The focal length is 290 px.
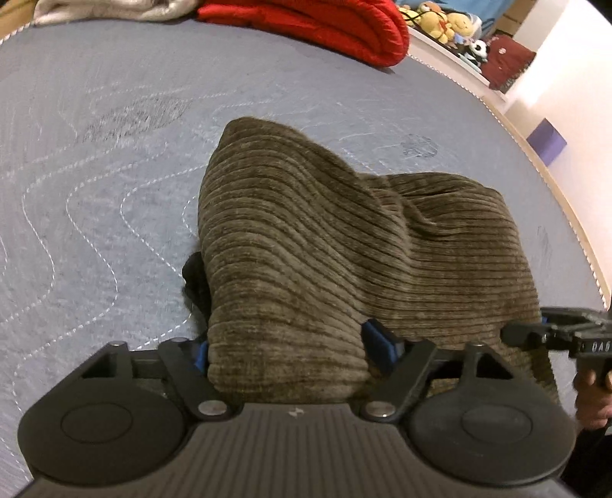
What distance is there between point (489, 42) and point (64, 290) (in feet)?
6.467

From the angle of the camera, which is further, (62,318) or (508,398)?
(62,318)

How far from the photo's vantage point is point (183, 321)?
0.566 feet

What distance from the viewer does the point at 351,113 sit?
1.296 ft

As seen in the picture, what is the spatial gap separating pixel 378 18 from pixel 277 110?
17.90 inches

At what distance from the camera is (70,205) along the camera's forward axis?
0.180 m

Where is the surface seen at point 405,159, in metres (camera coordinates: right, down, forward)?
(0.151, -0.131, 0.376)

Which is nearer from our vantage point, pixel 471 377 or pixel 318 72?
pixel 471 377

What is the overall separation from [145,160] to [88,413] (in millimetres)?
241

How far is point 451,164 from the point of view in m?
0.432

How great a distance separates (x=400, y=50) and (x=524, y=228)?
53.1 centimetres

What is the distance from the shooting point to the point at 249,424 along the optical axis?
0.175ft

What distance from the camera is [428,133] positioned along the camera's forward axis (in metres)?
0.468

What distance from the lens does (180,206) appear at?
21.6 centimetres

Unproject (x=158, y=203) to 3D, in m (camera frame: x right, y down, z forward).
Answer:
(-0.118, -0.039, 0.211)

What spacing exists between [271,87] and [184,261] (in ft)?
1.002

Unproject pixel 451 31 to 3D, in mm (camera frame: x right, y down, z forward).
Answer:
(804, -1163, 1013)

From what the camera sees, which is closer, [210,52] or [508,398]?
[508,398]

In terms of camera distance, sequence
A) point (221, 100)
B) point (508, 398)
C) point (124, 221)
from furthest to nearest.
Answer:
point (221, 100) → point (124, 221) → point (508, 398)

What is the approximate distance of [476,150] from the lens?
21.37 inches

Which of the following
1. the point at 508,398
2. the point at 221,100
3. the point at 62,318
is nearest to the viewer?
the point at 508,398

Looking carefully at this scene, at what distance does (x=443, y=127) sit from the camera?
0.531 m

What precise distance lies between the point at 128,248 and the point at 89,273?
0.036 m
